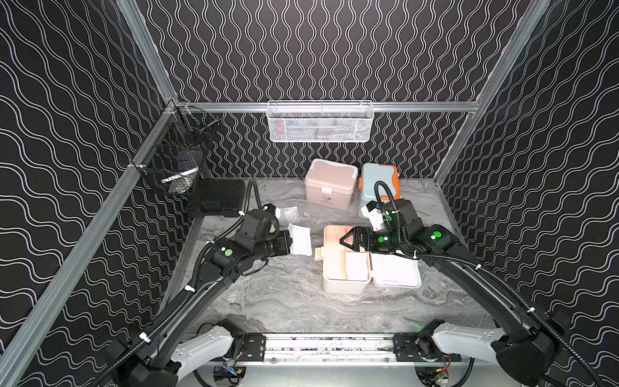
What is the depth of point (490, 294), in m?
0.438
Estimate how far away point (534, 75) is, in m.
0.727
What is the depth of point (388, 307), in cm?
84.6
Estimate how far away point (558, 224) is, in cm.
63.7
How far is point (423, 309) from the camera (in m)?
0.838
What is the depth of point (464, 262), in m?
0.464
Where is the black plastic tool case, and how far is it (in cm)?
(225, 197), 109.2 cm
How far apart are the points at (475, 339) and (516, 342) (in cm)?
12.2
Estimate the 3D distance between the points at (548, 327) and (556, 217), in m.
0.403
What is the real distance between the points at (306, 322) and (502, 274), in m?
0.691
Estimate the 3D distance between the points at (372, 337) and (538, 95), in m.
0.896
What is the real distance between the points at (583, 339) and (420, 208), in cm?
64.4
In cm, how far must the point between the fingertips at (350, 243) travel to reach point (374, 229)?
10.4
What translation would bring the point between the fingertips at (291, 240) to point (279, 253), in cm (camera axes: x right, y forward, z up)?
-2.5, -9.8, -2.1
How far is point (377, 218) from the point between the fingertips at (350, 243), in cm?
11.8
